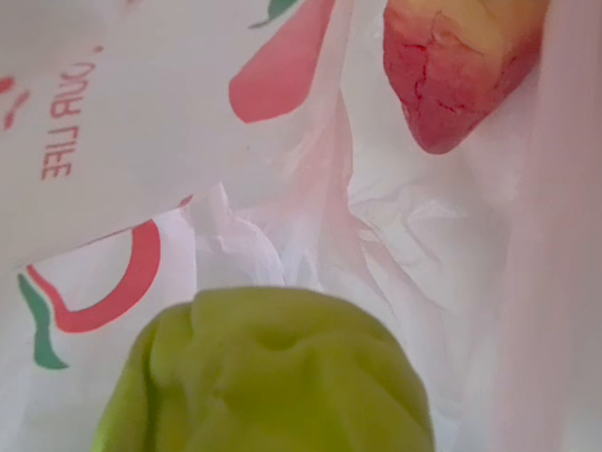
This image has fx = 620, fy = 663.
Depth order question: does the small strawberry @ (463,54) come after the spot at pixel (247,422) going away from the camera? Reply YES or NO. YES
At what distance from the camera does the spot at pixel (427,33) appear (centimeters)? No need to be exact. The spot at pixel (427,33) sits about 20 cm away.
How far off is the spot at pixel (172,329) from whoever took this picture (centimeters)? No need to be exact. 10 cm.
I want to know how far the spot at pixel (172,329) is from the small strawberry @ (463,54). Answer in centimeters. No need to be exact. Approximately 14 cm.
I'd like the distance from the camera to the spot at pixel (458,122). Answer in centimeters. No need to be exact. It's about 21 cm away.
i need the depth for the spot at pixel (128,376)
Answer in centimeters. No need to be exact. Roughly 10 cm.
